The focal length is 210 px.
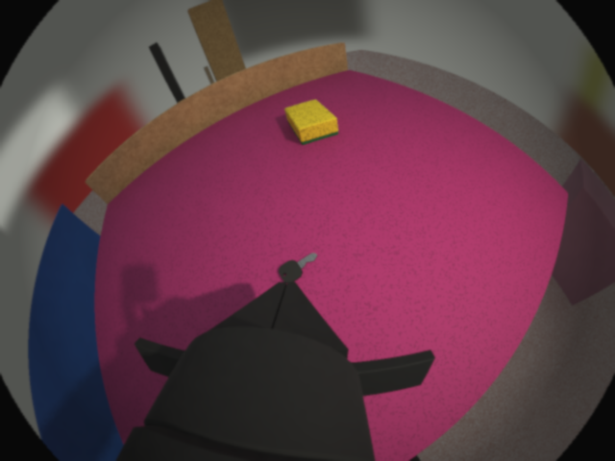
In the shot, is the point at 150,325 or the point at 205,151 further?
the point at 205,151

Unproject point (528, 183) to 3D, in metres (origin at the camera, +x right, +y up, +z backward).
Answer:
(0.383, 0.080, -0.212)

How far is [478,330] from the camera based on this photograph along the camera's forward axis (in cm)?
14.3

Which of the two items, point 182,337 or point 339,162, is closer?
point 182,337

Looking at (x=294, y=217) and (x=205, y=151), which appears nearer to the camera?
(x=294, y=217)

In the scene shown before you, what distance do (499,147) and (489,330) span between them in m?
0.35

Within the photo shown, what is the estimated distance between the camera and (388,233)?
0.725ft

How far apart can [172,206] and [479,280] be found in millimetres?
462

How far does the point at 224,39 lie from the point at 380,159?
6.555 ft

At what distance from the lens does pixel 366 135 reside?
0.32 metres

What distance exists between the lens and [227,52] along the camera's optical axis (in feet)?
4.30

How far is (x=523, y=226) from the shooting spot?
7.17 inches

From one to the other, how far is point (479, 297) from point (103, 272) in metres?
0.60

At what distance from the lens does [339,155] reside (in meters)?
0.31

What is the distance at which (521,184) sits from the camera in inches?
8.46

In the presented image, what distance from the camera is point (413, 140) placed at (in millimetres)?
301

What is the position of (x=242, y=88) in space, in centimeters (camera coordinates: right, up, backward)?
(-18.0, 39.3, -47.4)

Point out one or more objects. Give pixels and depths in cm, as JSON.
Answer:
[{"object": "sponge", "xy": [311, 121], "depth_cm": 31.5}, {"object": "key", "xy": [295, 268], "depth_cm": 21.6}]
